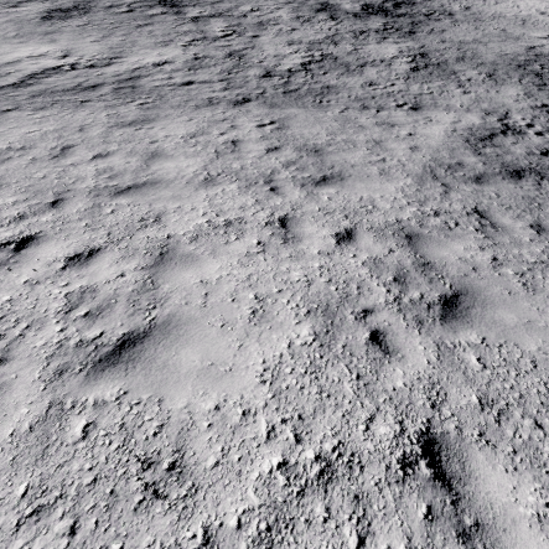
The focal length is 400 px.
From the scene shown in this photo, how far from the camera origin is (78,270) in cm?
526

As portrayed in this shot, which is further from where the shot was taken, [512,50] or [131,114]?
[512,50]

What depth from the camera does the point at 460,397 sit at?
169 inches

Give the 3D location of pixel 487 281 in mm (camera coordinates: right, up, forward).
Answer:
(3088, -71, 6138)

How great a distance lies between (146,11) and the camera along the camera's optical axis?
23.3m

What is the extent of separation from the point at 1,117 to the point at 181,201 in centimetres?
732

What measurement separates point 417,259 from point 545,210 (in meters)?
4.58

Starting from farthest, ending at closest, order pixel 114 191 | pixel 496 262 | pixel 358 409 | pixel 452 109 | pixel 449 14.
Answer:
pixel 449 14 > pixel 452 109 > pixel 114 191 > pixel 496 262 > pixel 358 409

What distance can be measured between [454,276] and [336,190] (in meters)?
3.12

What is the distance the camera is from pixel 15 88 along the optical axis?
12.3 m

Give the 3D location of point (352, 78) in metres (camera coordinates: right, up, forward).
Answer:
(3.44, 8.77, 17.22)

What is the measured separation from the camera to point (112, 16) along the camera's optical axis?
21.9 m

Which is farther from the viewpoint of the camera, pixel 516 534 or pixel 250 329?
pixel 250 329

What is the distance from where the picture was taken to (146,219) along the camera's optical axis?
21.4 ft

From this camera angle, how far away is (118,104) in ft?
38.9

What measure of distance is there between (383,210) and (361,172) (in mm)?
1894

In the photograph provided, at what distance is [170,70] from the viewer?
15567mm

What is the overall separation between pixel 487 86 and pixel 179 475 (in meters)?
21.7

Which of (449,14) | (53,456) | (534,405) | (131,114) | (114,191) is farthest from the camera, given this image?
(449,14)

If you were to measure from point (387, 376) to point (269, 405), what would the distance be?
4.30 ft

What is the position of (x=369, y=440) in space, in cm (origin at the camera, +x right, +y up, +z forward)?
(81, -142, 372)

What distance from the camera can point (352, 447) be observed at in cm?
364

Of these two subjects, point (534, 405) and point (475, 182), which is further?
point (475, 182)
